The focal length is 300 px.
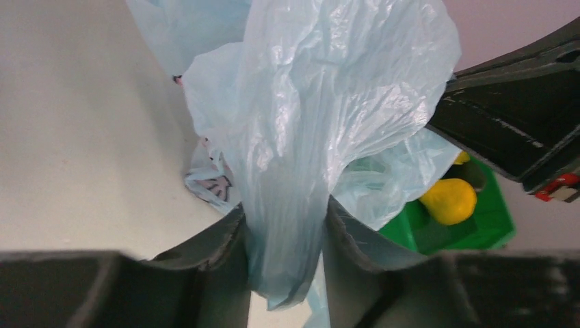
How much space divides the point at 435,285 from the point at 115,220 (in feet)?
0.732

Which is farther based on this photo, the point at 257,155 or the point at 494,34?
the point at 494,34

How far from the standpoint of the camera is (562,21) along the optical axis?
0.550 metres

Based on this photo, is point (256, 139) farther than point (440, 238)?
No

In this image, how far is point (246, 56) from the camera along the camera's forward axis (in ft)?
0.374

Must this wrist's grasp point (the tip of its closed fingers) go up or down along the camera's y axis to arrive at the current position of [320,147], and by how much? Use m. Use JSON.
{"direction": "up", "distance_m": 0.026}

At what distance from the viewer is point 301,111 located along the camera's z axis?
0.376 feet

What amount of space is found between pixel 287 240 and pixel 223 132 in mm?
50

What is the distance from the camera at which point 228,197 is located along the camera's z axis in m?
0.259

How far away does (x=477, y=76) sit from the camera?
6.12 inches

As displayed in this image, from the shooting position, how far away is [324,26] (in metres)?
0.117

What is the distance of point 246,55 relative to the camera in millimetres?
114

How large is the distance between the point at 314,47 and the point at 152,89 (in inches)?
7.50

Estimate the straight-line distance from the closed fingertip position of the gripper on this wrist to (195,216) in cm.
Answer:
12.5

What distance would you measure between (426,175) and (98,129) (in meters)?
0.232

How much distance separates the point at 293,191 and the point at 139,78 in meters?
0.206

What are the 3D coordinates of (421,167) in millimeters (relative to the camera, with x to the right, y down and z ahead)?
(79, 2, 178)

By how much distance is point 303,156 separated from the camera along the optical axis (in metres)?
0.115

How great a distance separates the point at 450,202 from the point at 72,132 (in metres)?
0.455

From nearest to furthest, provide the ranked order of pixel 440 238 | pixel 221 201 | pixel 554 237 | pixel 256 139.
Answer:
1. pixel 256 139
2. pixel 221 201
3. pixel 440 238
4. pixel 554 237

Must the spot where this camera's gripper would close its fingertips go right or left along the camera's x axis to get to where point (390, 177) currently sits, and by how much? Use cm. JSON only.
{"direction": "right", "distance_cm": 6.0}

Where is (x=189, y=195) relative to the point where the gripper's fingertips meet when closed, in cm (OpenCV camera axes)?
(-8.4, 0.7, 9.7)

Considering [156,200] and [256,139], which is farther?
[156,200]

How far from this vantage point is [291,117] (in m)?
0.114

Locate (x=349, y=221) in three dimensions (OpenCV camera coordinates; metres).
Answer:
(0.020, 0.021, 0.105)

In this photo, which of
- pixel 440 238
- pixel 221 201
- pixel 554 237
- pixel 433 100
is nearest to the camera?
pixel 433 100

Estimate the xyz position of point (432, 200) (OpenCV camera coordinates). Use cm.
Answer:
(21.3, 5.5, 44.4)
